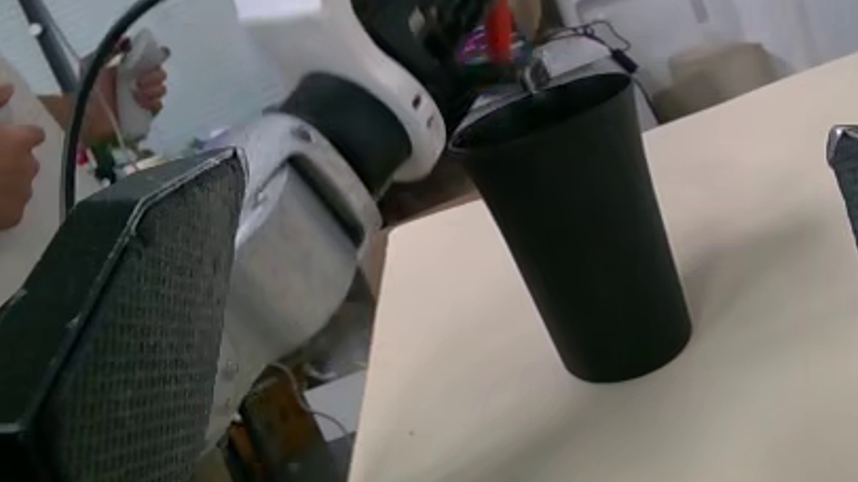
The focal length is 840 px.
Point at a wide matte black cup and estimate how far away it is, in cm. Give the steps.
Location: (577, 233)
Opposite edges: (508, 246), (660, 209)
Apparent span = sqrt((660 - 508)^2 + (246 - 209)^2) = 156 px
Actual span ≈ 6.3 cm
Depth = focal length * actual span / apparent span = 840 * 6.3 / 156 = 33.9 cm
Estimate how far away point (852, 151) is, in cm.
9.7
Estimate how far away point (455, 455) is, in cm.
34.2
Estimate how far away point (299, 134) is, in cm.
25.1
